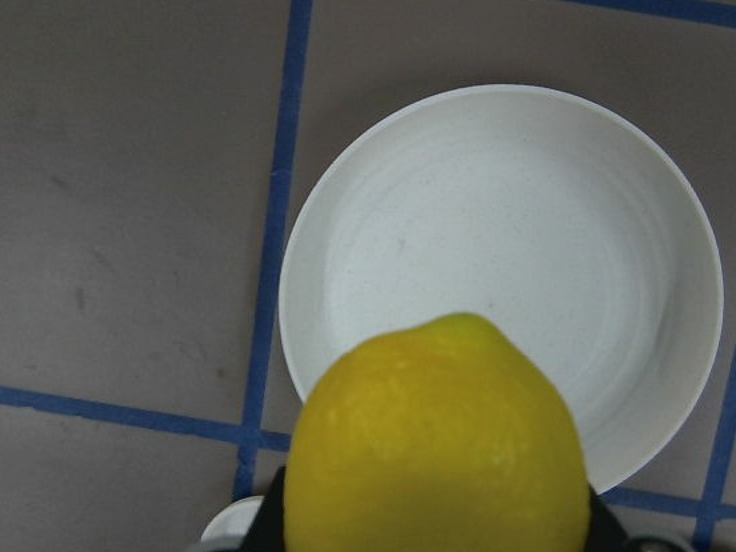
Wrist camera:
[INFO] closer to viewer the surface at (682,548) vs the surface at (202,91): the surface at (682,548)
[INFO] the surface at (244,387) z distance from camera: 319 mm
[INFO] lens-to-surface at (290,278) distance: 281 mm
[INFO] distance camera to the surface at (64,534): 336 mm
[INFO] distance from camera to the surface at (526,542): 133 mm
[INFO] distance between the surface at (244,235) and the surface at (202,91): 71 mm
